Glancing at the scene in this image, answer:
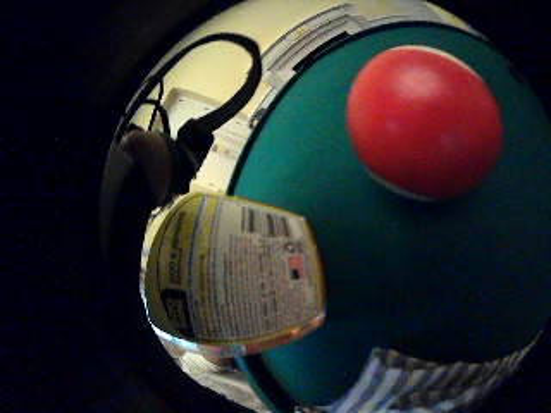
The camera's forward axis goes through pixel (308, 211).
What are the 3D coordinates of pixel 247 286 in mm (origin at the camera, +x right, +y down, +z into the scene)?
(-27, 33, 48)

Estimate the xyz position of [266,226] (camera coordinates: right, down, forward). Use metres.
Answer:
(-0.024, 0.009, 0.074)

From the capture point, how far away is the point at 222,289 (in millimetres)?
41

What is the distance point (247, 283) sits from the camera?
0.05 m

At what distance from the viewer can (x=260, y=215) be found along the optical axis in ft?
0.25

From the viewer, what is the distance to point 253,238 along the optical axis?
0.07 meters

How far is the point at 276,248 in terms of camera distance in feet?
0.23

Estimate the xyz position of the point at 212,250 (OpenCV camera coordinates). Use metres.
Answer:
(-0.042, 0.017, 0.048)

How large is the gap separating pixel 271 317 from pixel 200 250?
0.141 ft

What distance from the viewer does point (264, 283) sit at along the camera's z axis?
54mm

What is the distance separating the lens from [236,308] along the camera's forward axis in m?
0.04

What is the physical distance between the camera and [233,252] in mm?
54

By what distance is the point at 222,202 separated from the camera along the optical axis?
66 mm

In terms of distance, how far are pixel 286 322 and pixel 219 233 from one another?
2.11 inches
